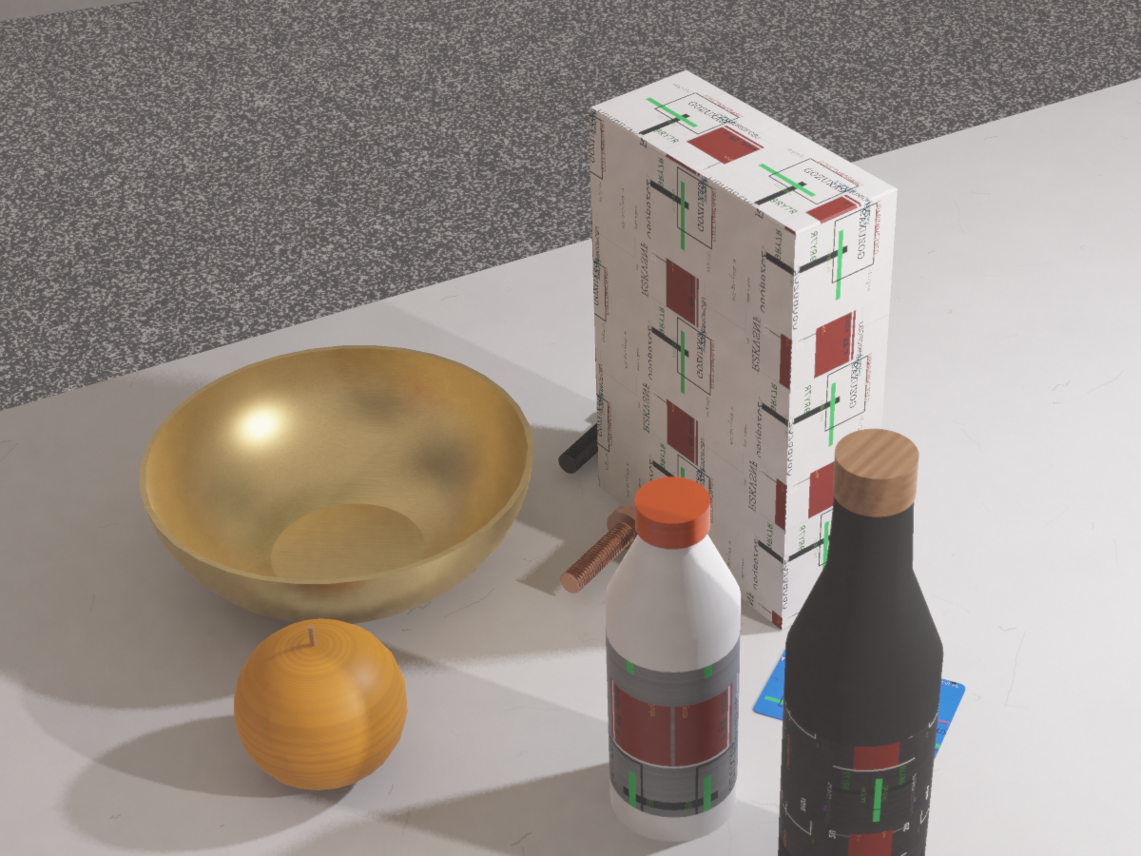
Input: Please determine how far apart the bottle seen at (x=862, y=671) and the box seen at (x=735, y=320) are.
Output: 22.4 centimetres
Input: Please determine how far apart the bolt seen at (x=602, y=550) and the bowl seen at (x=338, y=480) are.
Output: 15.4 centimetres
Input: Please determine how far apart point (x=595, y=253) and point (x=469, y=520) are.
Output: 15.2 centimetres
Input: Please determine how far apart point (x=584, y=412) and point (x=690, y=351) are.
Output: 18.6 centimetres
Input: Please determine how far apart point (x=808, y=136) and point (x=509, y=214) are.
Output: 41.0 centimetres
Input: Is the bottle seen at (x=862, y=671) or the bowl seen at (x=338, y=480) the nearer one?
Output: the bottle
